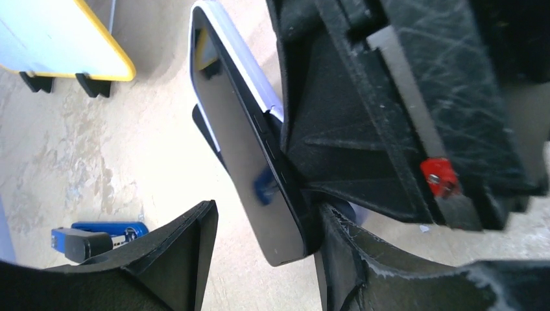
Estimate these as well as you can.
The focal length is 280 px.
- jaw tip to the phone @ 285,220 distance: 2.4 cm.
